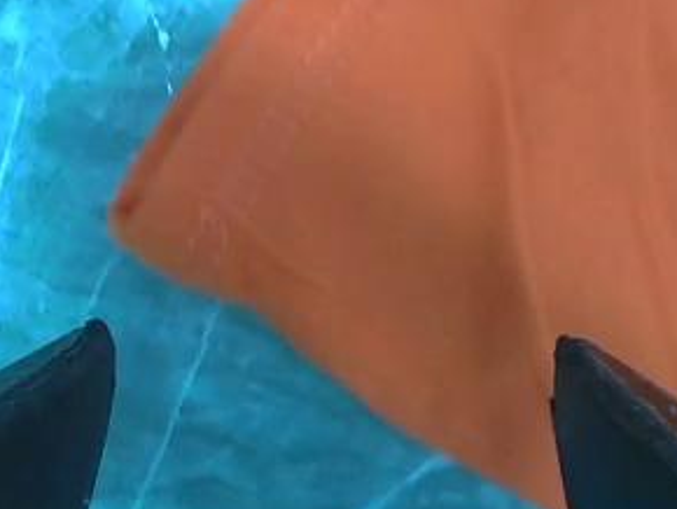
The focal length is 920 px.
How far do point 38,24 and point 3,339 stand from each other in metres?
0.06

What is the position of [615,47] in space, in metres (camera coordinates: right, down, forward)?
(0.057, -0.043, 0.187)

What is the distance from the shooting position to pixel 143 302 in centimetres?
18.0

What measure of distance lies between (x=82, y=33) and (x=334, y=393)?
8.7cm

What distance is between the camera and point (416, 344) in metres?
0.19

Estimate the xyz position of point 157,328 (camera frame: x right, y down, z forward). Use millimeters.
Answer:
(-36, 14, 181)

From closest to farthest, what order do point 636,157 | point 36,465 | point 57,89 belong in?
point 36,465 → point 57,89 → point 636,157

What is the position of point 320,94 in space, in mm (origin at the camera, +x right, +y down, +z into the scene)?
(-3, -31, 177)

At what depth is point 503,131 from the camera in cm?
18.6

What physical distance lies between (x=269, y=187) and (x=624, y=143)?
76 mm

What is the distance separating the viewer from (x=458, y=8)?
7.04 inches

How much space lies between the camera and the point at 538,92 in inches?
7.30

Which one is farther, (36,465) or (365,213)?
(365,213)

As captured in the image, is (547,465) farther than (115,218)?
Yes

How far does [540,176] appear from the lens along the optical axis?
190 mm

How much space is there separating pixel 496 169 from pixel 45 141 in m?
0.09

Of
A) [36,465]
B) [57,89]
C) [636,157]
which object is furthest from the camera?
[636,157]

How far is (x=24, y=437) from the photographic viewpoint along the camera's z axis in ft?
0.38

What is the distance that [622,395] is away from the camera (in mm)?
112

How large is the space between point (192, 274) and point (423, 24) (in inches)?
2.61

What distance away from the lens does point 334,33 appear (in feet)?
0.57

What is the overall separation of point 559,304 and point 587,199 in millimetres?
23
